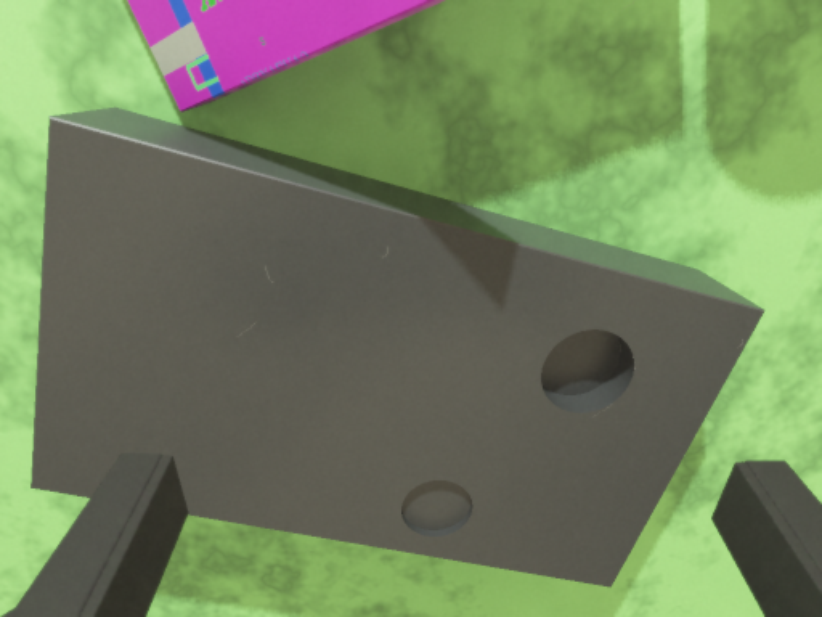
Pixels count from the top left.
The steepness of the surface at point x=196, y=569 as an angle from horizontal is 0°.
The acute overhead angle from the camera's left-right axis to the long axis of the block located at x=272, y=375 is 16°.
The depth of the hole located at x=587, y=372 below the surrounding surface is 1.1 centimeters.
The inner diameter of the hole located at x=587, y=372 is 2.9 centimeters.
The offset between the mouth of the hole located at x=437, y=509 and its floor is 0.3 centimeters.
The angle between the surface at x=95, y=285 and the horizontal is 0°.
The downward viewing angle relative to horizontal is 67°.
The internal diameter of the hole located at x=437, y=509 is 2.4 centimeters.
